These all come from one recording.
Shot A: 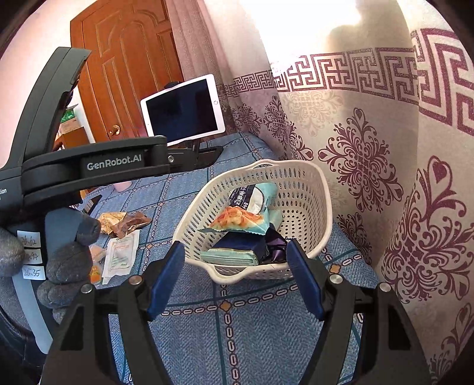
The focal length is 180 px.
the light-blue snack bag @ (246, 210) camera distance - 0.215 m.
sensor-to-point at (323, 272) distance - 0.077 m.
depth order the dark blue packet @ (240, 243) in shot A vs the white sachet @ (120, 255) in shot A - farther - The white sachet.
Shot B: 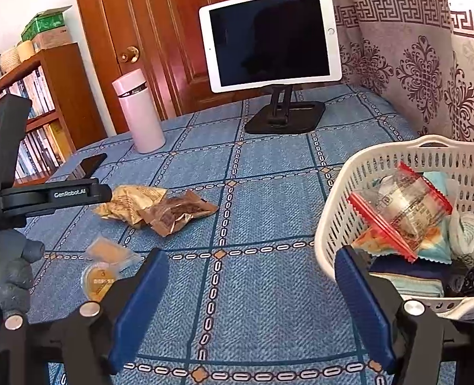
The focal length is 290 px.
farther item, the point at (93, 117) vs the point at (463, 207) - The point at (93, 117).
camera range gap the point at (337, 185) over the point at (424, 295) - 0.082 m.
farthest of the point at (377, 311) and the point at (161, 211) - The point at (161, 211).
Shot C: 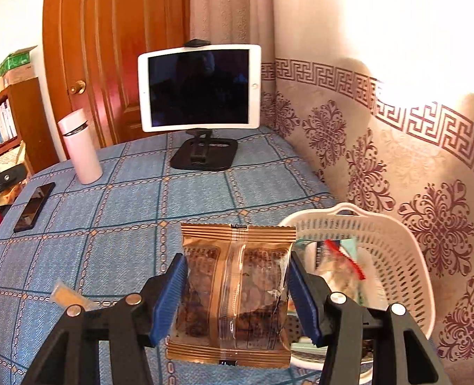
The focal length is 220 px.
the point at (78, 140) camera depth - 0.344 m.
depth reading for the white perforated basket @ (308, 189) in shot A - 0.228 m.
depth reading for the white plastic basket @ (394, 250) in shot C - 0.194 m.
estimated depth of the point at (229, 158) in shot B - 0.449 m.
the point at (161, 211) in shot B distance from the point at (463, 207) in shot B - 0.325 m.
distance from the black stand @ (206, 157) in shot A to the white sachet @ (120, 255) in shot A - 0.376 m.
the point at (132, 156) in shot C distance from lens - 0.494 m.
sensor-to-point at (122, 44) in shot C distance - 0.687 m.
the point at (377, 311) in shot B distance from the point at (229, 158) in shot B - 0.392 m.
